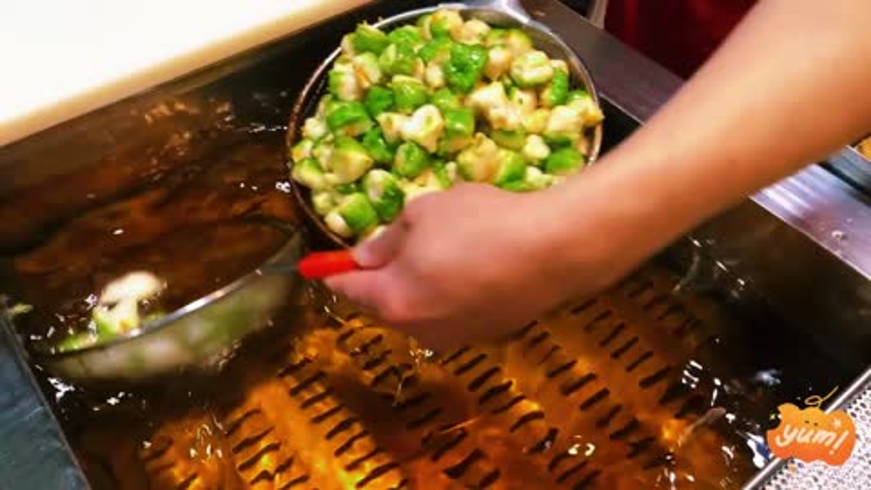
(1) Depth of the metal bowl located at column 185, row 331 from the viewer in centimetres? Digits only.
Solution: 104.1
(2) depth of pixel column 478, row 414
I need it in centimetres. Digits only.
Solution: 112.4
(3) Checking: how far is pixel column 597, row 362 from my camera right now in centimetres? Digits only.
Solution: 115.6
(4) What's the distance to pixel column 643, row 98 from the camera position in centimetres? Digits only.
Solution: 120.9
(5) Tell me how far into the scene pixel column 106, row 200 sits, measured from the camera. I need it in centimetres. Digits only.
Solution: 123.3
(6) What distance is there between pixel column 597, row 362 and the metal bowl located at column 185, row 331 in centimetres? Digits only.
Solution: 33.8
